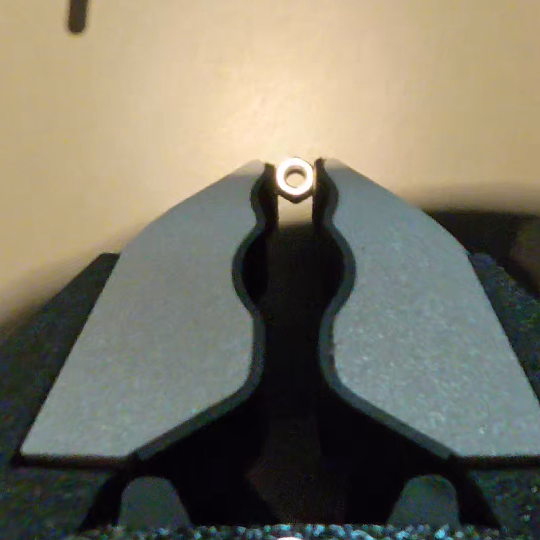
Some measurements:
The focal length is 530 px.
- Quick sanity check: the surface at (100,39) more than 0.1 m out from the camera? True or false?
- True.
